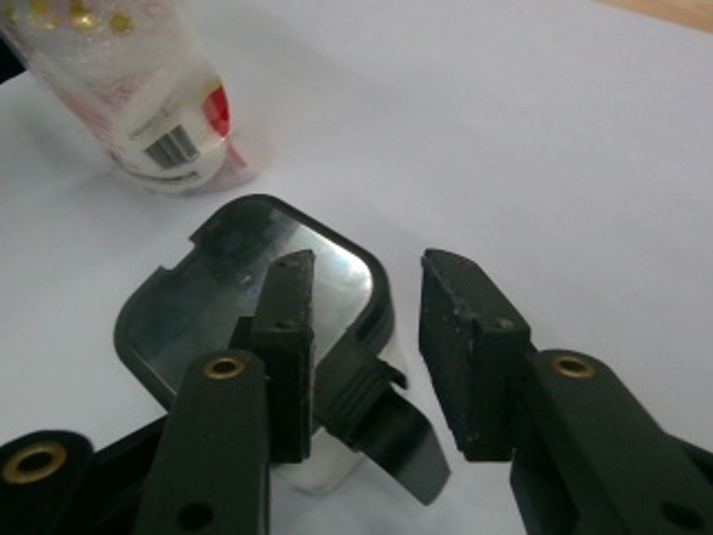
Input: Please tell me the depth of pixel (x=5, y=304) as seen from the camera.
Options: 15.3 cm | 28.4 cm
Output: 28.4 cm
Input: Distance of pixel (x=520, y=32) from camera < 40 cm?
Options: Yes | No
Output: Yes
Input: Determine the distance from pixel (x=5, y=275) to pixel (x=23, y=110).
Options: 18.4 cm | 11.7 cm
Output: 18.4 cm
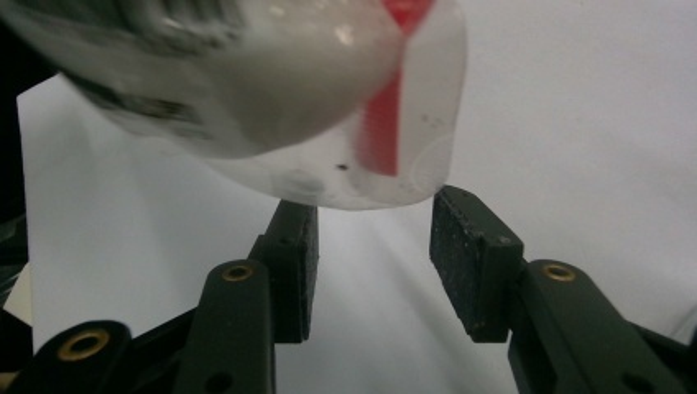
Input: Please tell me the depth of pixel (x=467, y=179) as seen from the camera.
Options: 15.8 cm | 7.6 cm
Output: 15.8 cm
Input: Distance of pixel (x=525, y=114) from camera < 20 cm?
Options: Yes | No
Output: Yes
Input: Determine the distance from pixel (x=142, y=316) to pixel (x=362, y=217).
Options: 10.9 cm | 7.2 cm
Output: 10.9 cm
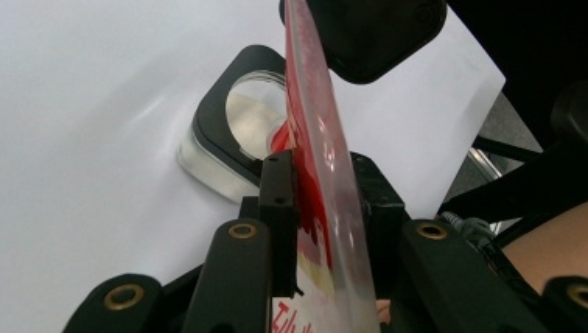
Input: Please tell me the depth of pixel (x=61, y=227) as seen from the camera.
Options: 20.3 cm | 29.3 cm | 9.8 cm | 14.1 cm
Output: 20.3 cm
Input: Distance of pixel (x=277, y=238) from camera < 4 cm?
Options: Yes | No
Output: No
Input: Determine the distance from pixel (x=556, y=119) to pixel (x=119, y=53).
Options: 82.6 cm | 57.9 cm | 118.0 cm | 40.6 cm
Output: 40.6 cm
